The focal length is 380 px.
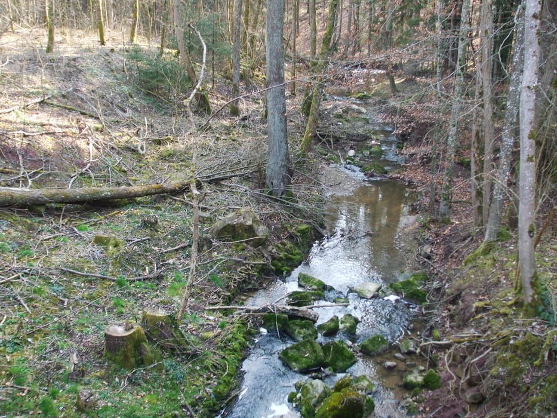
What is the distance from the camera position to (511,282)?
6441mm

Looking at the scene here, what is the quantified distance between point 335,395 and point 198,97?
14.1m

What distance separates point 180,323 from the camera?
18.4 feet

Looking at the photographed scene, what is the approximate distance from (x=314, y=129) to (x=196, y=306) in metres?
8.20

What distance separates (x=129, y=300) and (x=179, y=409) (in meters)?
2.06

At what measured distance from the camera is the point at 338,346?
6414 millimetres

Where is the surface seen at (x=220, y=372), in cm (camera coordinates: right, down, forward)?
(-85, 241, 561)

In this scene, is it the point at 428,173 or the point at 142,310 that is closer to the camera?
the point at 142,310

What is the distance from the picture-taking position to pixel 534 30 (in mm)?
4645

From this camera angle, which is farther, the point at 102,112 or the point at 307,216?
the point at 102,112

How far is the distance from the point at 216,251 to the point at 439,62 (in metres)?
7.54

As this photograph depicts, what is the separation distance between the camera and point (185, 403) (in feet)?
15.9

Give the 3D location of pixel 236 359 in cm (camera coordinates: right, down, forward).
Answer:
(-67, 238, 603)

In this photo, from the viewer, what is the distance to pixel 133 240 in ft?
24.4

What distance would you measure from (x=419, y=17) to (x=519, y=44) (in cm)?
1218

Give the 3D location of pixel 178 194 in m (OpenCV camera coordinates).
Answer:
(-2.53, -0.37, 9.62)

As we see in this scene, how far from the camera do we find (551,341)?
444 centimetres

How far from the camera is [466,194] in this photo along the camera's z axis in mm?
12961

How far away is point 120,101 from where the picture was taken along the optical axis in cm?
1452

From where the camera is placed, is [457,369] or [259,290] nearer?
[457,369]

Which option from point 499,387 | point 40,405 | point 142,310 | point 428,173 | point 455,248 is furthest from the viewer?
point 428,173

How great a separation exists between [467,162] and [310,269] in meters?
8.69

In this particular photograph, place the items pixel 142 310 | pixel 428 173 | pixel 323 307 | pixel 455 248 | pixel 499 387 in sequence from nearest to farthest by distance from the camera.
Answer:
pixel 499 387
pixel 142 310
pixel 323 307
pixel 455 248
pixel 428 173
